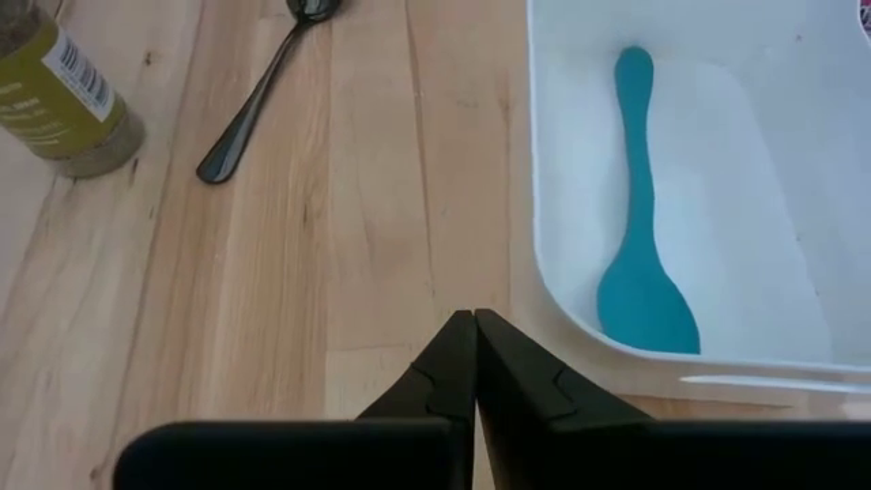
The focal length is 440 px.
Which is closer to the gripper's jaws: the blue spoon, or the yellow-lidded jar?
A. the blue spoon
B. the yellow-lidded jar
A
